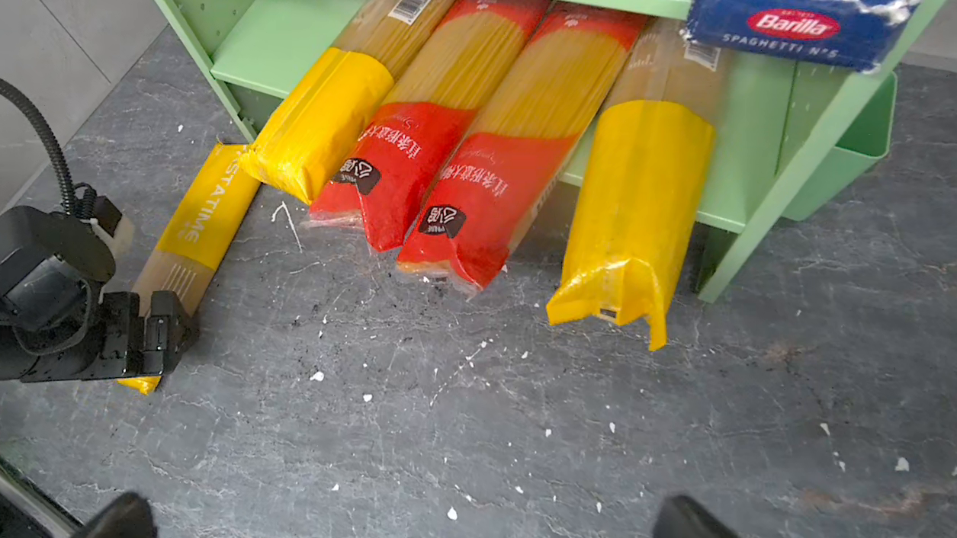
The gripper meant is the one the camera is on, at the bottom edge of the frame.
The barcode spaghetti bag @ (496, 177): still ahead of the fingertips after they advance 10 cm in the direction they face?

yes

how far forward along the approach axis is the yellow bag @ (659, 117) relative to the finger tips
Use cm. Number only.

27.9

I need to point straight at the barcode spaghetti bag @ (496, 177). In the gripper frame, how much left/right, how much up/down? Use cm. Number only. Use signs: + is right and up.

[5.5, -4.0]

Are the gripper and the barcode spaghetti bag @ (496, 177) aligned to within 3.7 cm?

no

